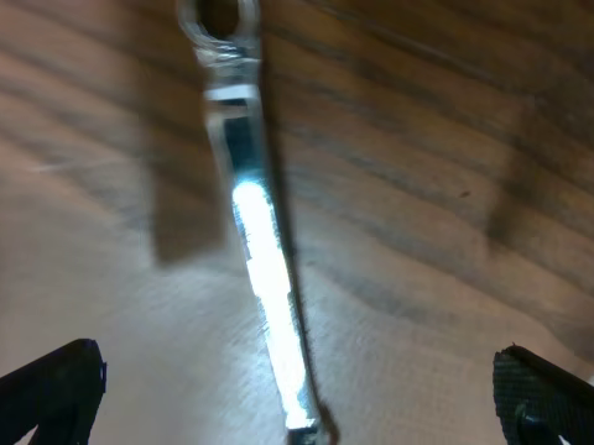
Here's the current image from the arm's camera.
fingers-to-slim metal wrench vertical offset, gripper frame = 66 millimetres up
TCP to the slim metal wrench along tool axis = 32 millimetres
lateral gap from the gripper to the slim metal wrench = 16 millimetres to the left
